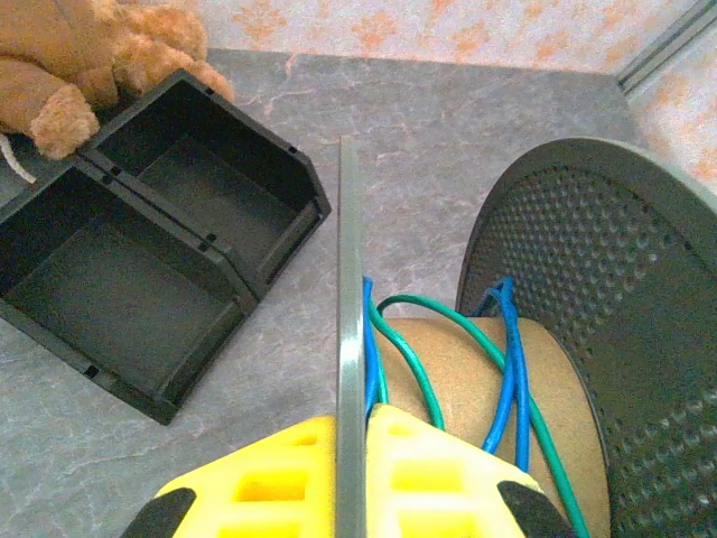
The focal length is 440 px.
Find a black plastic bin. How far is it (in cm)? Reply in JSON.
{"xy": [217, 173], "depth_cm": 44.7}
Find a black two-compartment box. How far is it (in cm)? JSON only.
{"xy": [140, 252], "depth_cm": 39.5}
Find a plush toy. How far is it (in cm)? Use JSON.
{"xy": [68, 50], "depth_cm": 33.8}
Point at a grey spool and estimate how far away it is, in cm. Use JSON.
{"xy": [603, 234], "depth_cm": 12.3}
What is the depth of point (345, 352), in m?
0.066
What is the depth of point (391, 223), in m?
0.491
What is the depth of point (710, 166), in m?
0.671
